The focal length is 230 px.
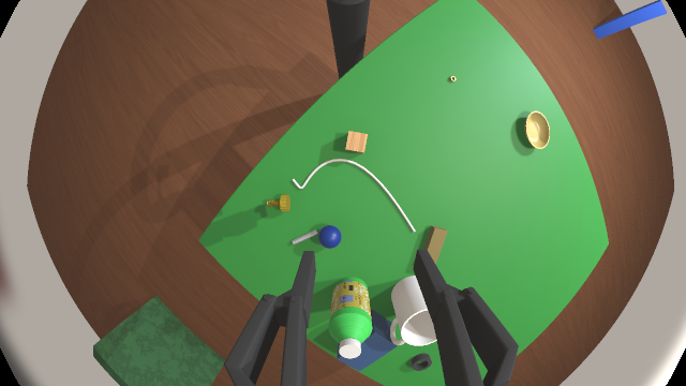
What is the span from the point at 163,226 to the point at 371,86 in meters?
1.669

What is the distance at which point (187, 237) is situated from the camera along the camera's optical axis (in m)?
1.306

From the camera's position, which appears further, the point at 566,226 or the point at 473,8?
the point at 566,226

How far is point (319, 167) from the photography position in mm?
393

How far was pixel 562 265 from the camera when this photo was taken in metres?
0.411

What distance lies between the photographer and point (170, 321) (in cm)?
134.5

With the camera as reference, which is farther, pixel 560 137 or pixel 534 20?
pixel 534 20

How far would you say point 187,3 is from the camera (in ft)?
3.469

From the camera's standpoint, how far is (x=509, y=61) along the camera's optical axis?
34.9 centimetres

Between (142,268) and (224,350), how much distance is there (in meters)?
0.970

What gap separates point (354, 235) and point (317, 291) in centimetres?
13.8

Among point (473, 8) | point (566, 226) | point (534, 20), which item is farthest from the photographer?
point (534, 20)

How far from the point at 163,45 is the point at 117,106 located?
25.79 inches

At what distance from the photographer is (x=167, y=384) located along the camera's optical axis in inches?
35.26

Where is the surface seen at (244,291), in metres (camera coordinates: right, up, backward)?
(-0.639, -0.639, -1.343)

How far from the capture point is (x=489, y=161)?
383 millimetres

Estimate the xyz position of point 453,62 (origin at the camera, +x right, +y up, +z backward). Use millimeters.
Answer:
(208, 244, -359)
